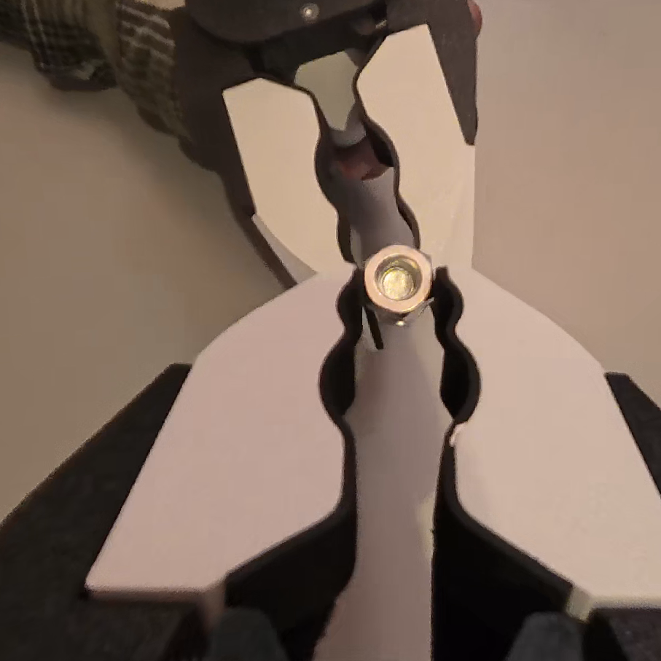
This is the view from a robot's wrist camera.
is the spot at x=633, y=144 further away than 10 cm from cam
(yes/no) Yes.
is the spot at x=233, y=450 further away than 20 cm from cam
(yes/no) No.
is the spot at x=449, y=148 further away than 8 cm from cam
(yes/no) Yes.
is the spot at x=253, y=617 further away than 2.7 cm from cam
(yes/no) Yes.
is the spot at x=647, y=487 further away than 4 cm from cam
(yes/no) Yes.
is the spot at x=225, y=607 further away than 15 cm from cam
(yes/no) No.
